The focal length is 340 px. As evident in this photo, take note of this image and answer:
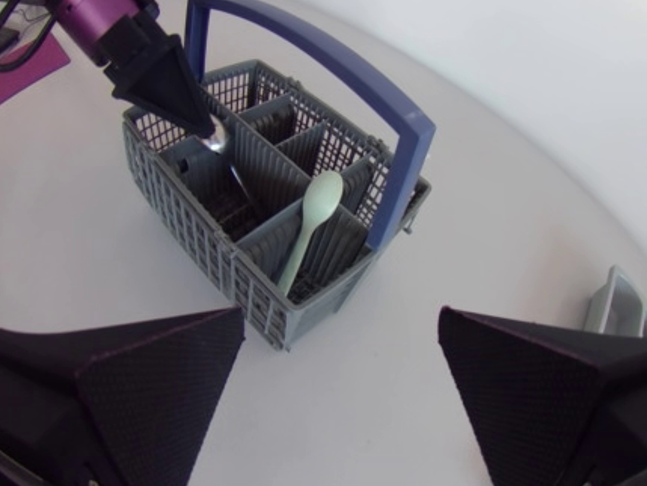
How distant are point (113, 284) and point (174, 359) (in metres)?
0.270

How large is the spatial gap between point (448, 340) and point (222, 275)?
183mm

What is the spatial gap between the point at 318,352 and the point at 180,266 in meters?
0.151

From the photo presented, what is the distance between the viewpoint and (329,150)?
302mm

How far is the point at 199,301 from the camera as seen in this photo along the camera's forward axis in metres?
0.293

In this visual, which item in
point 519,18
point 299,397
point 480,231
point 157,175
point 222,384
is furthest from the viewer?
point 519,18

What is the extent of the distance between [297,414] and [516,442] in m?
0.231

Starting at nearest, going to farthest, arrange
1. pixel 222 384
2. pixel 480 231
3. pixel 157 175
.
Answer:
pixel 222 384
pixel 157 175
pixel 480 231

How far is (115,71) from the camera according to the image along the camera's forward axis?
150 mm

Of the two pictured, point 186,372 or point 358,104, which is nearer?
point 186,372

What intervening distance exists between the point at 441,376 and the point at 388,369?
0.055 metres

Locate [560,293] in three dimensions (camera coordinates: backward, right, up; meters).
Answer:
(-0.378, 0.316, -0.072)

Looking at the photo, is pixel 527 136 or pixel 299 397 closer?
pixel 299 397

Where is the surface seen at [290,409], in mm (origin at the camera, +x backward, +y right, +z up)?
(-259, -29, -137)

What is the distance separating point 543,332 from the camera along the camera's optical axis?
0.194ft

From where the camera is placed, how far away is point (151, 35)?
0.149m

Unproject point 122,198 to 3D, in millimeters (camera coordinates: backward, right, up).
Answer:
(-328, -221, 46)

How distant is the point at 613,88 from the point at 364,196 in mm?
540

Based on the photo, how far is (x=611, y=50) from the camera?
0.360m

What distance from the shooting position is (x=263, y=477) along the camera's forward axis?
0.223 meters

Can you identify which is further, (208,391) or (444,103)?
(444,103)

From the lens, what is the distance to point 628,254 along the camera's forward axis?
46.6 centimetres

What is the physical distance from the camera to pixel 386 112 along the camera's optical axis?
14.5 cm
